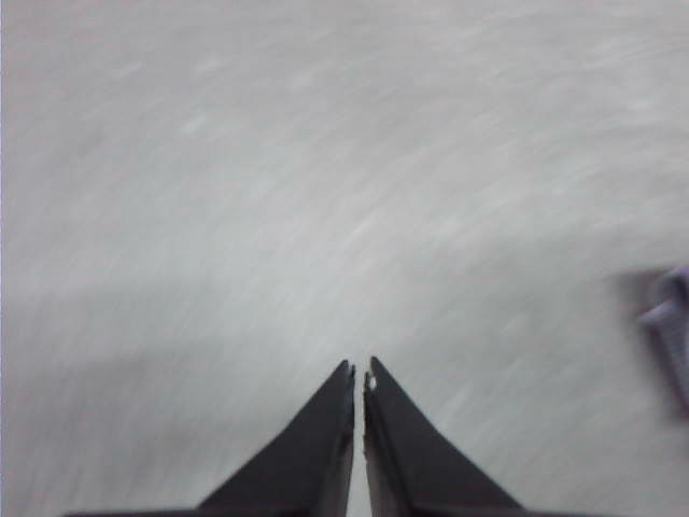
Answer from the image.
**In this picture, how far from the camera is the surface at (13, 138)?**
0.366 meters

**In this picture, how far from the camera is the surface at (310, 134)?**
0.409 meters

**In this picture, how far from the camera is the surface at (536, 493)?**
0.282 meters

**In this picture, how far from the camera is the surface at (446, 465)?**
0.078 meters

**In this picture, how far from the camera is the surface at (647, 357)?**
0.339 meters

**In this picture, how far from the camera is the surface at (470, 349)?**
0.325 meters

